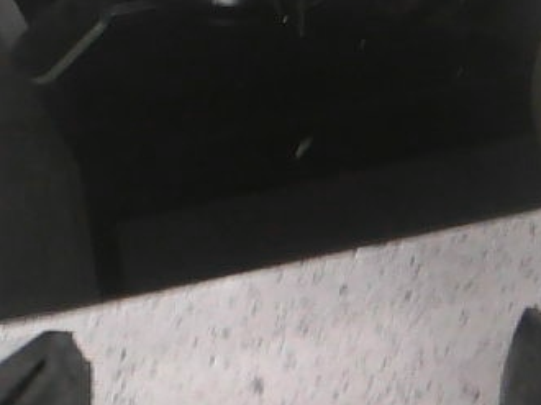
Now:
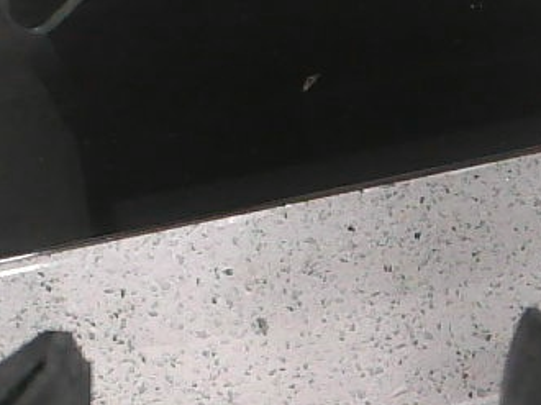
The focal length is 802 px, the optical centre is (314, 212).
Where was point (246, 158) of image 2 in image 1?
[243, 219]
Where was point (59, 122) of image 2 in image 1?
[63, 184]
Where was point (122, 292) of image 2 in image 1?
[123, 352]
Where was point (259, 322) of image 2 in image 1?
[256, 381]
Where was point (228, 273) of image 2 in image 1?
[226, 332]
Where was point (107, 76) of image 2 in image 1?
[109, 139]
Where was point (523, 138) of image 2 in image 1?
[510, 199]
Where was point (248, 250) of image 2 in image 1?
[245, 309]
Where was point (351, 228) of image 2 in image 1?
[344, 288]
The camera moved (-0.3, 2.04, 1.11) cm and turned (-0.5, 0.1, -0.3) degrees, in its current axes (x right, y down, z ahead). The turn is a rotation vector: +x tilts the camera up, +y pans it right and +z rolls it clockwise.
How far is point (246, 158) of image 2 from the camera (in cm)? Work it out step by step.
In image 1: (243, 219)
Lens distortion: small
Corrected for the turn = (243, 219) rotated by (0.5, -0.1, 0.3) degrees = (242, 212)
Parallax in y = 212 - 158 = 54 px
Pixels from centre = 212 - 212 = 0 px
Depth = (focal length * move down - pixels from centre * move ahead) / parallax = (802 * 2.04 - 0 * 1.11) / 54 = (1636.08 - 0) / 54 = 1636.08 / 54 = 30.3 cm
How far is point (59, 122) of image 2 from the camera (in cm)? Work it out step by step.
In image 1: (63, 184)
Lens distortion: small
Corrected for the turn = (63, 184) rotated by (0.5, -0.1, 0.3) degrees = (62, 176)
Parallax in y = 176 - 122 = 54 px
Pixels from centre = 176 - 212 = -36 px
Depth = (focal length * move down - pixels from centre * move ahead) / parallax = (802 * 2.04 - (-36) * 1.11) / 54 = (1636.08 - (-39.96)) / 54 = 1676.04 / 54 = 31.0 cm
